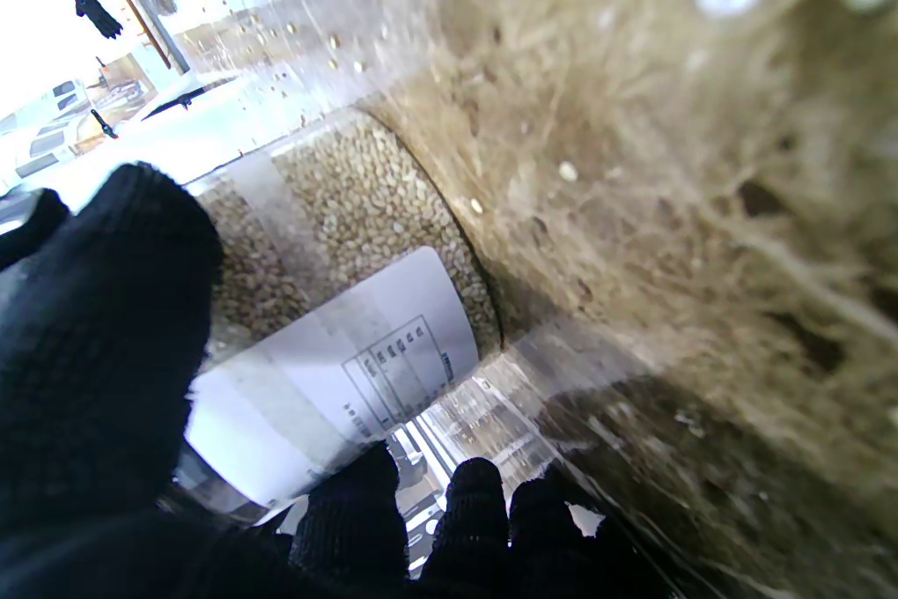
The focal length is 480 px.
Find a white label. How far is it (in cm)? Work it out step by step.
Pixel: (313, 395)
Edge pixels: (206, 460), (462, 311)
Size in the image = √((462 − 206)² + (460 − 311)²) = 296 px
Real size ≈ 5.9 cm
Depth = focal length × real size ÷ size in the image = 480 × 5.9 ÷ 296 = 9.6 cm
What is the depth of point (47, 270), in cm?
6.4
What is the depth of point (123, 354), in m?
0.061
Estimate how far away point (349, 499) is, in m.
0.109
